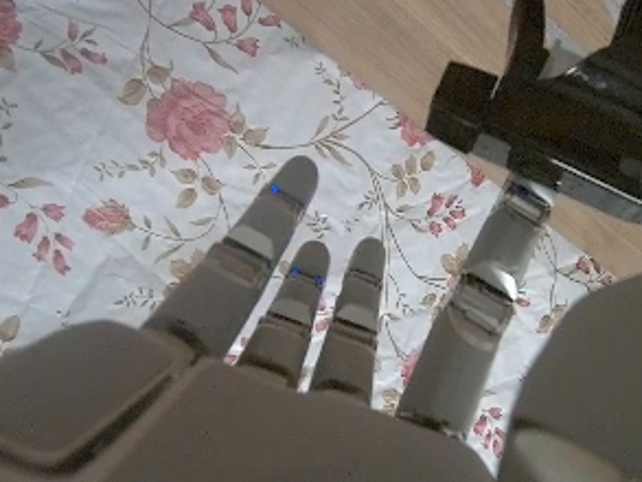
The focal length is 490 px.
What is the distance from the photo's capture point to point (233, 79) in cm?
57.3

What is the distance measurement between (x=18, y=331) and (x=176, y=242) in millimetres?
175

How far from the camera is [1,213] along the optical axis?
1.744ft

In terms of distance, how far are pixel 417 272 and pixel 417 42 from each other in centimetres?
27.1

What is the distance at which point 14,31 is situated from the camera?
532 millimetres

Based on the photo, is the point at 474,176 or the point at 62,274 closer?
the point at 62,274

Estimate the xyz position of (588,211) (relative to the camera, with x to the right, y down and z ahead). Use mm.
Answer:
(328, -34, 561)

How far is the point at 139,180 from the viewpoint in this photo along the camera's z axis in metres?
0.558

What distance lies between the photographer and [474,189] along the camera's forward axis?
0.640m

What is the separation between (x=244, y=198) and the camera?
584 millimetres

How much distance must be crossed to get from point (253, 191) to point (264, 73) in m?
0.123

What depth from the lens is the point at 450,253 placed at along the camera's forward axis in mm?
638

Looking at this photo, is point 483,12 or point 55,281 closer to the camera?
point 483,12

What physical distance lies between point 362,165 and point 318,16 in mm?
163

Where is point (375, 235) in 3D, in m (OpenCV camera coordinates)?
(0.073, -0.005, 0.616)

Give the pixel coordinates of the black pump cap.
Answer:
[608, 99]

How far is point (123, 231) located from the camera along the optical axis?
55.9cm

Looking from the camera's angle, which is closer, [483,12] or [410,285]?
[483,12]
